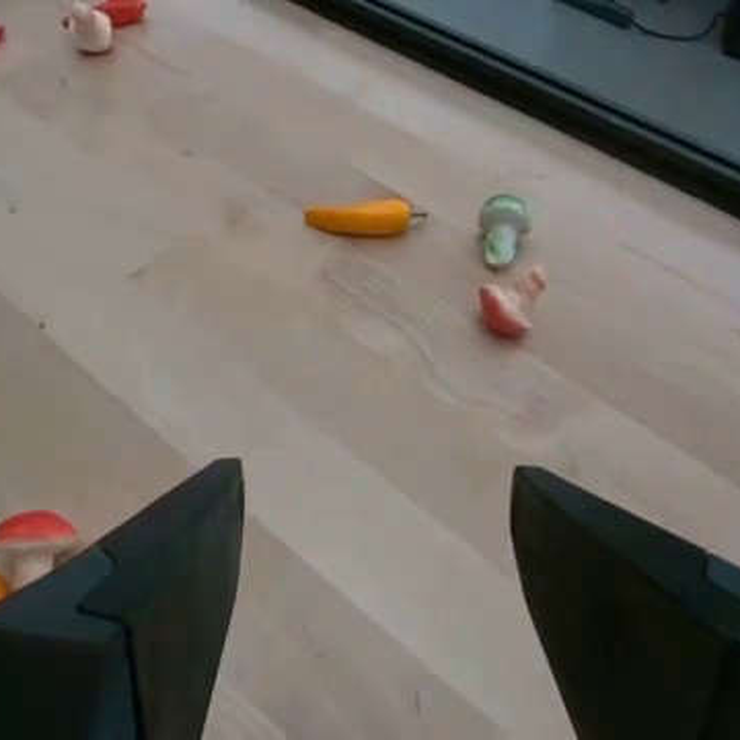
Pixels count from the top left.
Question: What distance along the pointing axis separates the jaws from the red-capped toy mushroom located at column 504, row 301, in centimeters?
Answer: 19.8

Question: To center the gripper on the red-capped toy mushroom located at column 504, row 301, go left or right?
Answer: right

